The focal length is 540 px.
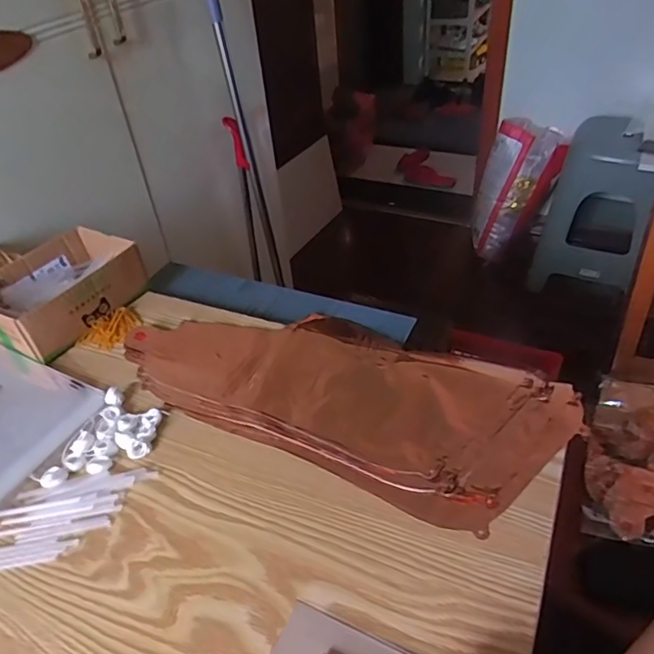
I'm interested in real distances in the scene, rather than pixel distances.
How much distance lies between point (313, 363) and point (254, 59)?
1269mm

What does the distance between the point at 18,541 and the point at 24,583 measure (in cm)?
4.1

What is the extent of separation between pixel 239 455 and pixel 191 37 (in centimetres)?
90.6

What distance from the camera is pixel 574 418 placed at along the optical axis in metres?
0.545

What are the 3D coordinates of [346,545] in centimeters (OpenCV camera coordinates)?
(1.7, 18.3, 45.4)

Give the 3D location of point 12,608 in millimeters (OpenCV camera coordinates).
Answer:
(-252, 226, 434)

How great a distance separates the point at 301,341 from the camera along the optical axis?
0.654m

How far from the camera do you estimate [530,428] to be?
1.753 ft

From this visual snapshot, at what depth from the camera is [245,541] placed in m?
0.461

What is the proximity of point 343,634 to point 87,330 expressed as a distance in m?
0.479

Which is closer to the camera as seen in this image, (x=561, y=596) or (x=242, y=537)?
(x=242, y=537)

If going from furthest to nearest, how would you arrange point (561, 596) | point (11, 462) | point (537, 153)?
point (537, 153) → point (561, 596) → point (11, 462)

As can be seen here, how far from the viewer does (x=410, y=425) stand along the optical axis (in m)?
0.537

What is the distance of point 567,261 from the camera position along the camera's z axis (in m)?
2.026

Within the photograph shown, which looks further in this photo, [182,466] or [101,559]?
[182,466]

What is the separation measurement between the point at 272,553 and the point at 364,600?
84mm

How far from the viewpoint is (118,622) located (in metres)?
0.420

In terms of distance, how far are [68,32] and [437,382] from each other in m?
0.791

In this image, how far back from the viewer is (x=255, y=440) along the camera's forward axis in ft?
1.787

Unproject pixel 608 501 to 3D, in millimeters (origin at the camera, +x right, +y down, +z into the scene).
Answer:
(428, 264, 823)

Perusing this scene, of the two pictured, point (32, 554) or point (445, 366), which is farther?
point (445, 366)

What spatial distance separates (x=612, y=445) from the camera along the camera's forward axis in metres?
0.901

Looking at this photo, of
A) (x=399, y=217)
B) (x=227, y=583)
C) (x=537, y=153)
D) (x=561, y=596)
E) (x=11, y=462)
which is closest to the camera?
(x=227, y=583)
